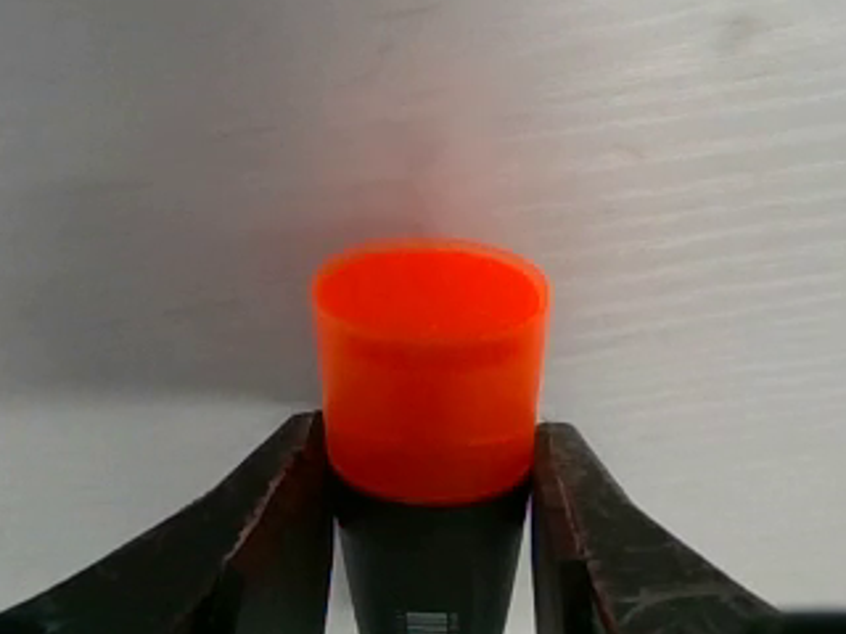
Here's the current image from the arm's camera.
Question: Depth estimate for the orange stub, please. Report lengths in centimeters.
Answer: 11.9 cm

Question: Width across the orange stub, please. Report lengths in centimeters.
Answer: 2.7 cm

